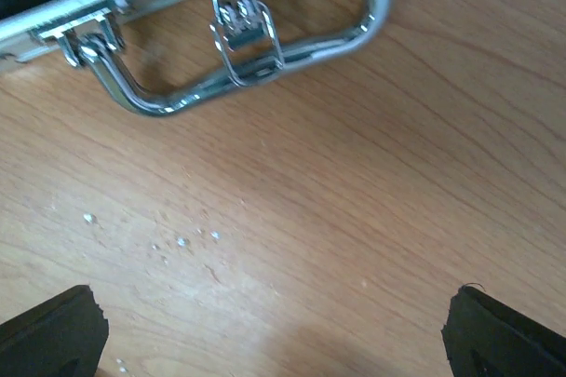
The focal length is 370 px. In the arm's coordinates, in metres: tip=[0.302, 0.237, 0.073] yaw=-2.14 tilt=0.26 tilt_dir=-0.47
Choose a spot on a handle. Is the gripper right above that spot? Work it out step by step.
Handle: at (303, 53)
Spot straight below the gripper: (277, 228)
Error right in the image ≈ 0.010 m
Error up in the image ≈ 0.070 m
Image right, in the arm's axes = (cos(yaw), sin(yaw)) = (cos(-2.14), sin(-2.14)) = (-0.539, -0.842)
Image up, in the arm's axes = (-sin(yaw), cos(yaw)) = (0.842, -0.539)
Move = error right × image right + error up × image up = 0.010 × (-0.539, -0.842) + 0.070 × (0.842, -0.539) = (0.054, -0.046) m
Target = tip + move = (0.302, 0.237) + (0.054, -0.046) = (0.356, 0.191) m
Distance to move = √(0.054² + (-0.046)²) = 0.071 m
Lined up (within 0.02 m)? 0.071 ≥ 0.02, so no
